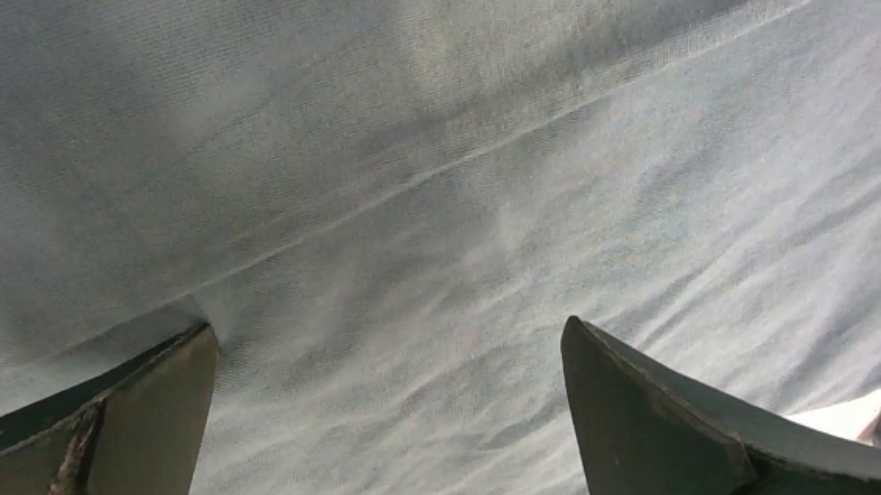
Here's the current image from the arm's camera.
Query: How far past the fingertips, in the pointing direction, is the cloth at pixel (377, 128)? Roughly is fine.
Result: 0.02 m
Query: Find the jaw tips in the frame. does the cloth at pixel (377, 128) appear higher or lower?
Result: higher
